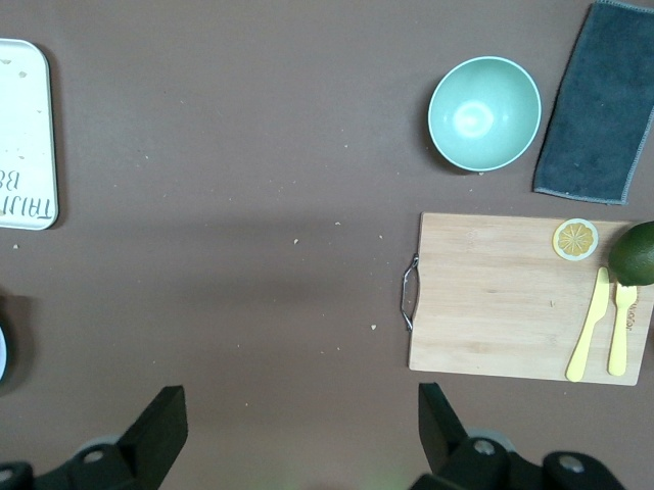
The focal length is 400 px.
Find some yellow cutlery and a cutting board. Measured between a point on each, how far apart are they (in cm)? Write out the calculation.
Yellow cutlery: at (598, 306), depth ≈ 54.3 cm
Cutting board: at (503, 306), depth ≈ 55.4 cm
Gap across the image ≈ 12.8 cm
Depth gap = 55.4 - 54.3 = 1.1 cm
Straight-line distance = √(gap across the image² + depth gap²) = √(12.8² + 1.1²) = 12.8 cm
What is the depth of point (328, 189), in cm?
55.3
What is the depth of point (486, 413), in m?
0.60
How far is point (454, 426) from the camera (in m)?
0.12
